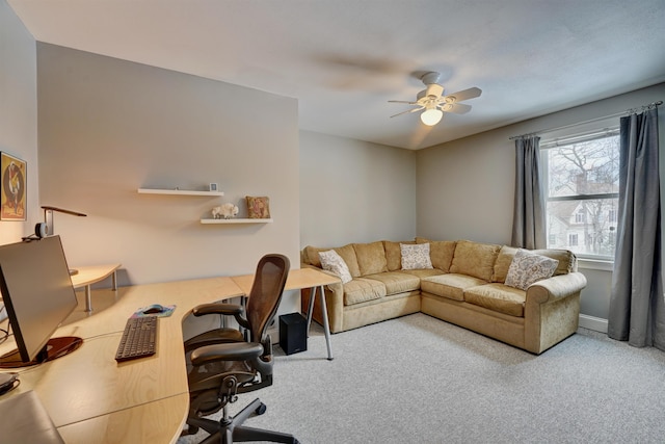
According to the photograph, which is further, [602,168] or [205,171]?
[602,168]

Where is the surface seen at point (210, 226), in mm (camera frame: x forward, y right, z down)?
(2648, -1143, 39)

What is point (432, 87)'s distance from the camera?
2.45m

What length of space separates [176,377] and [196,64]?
2.37 metres

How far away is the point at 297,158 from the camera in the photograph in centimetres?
307

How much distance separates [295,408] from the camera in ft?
6.48

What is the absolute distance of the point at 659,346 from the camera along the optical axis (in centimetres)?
268

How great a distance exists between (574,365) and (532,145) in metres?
2.55

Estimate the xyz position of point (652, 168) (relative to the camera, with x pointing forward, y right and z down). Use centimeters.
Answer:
(271, 306, -51)

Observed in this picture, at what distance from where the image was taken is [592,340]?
294 centimetres

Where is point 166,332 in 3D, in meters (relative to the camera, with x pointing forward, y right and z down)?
(1.42, -0.83, 0.55)

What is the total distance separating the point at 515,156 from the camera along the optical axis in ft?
12.6

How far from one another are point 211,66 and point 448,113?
269 cm

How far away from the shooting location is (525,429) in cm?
175

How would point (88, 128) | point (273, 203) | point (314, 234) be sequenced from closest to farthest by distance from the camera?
point (88, 128), point (273, 203), point (314, 234)

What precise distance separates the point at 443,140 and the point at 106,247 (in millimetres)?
4669

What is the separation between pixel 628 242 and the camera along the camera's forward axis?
2842mm

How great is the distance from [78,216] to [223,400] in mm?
1870

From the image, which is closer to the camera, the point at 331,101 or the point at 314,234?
the point at 331,101

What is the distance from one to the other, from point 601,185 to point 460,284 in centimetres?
189

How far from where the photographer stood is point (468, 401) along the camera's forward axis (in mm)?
2023

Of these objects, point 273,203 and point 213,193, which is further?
point 273,203

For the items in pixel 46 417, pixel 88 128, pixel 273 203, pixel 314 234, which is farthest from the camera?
pixel 314 234
